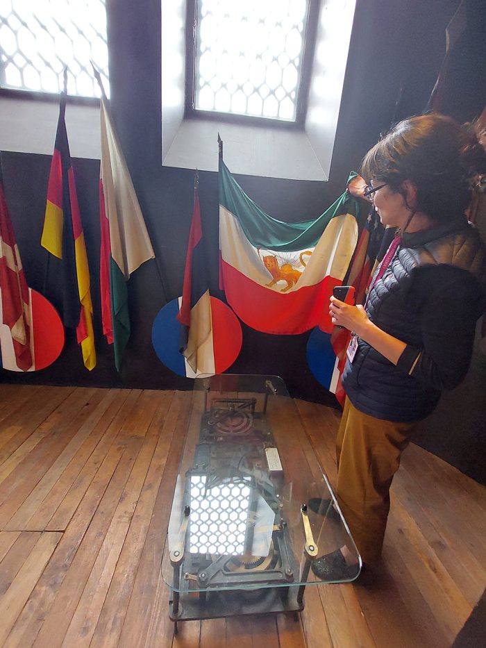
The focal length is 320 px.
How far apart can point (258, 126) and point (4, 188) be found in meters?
1.35

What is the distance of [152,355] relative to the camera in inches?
72.7

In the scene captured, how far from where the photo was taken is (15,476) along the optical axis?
4.13ft

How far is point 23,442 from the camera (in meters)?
1.43

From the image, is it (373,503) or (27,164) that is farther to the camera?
(27,164)

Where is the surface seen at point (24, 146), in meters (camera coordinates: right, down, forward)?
(-1.06, -0.86, 1.53)

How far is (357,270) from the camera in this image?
145 cm

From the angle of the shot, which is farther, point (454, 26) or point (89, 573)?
point (454, 26)

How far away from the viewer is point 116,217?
1.47 m

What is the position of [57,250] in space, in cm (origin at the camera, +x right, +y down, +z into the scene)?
(-88, -35, 150)

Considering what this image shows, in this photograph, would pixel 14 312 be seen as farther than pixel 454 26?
Yes

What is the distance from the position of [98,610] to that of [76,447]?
712mm

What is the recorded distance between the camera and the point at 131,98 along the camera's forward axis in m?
1.43

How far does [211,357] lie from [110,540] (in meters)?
0.92

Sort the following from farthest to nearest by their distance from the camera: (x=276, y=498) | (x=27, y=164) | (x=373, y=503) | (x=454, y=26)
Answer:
(x=27, y=164), (x=454, y=26), (x=276, y=498), (x=373, y=503)

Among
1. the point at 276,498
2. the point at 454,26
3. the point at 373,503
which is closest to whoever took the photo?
the point at 373,503

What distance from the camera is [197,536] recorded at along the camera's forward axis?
33.9 inches

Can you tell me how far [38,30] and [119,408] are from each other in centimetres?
197

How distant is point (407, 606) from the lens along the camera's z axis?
93 centimetres

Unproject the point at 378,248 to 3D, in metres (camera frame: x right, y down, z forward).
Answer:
(0.61, -0.34, 1.42)

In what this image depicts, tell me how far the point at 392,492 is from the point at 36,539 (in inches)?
52.4

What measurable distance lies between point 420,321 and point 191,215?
4.18 ft

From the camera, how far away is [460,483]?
4.50 ft
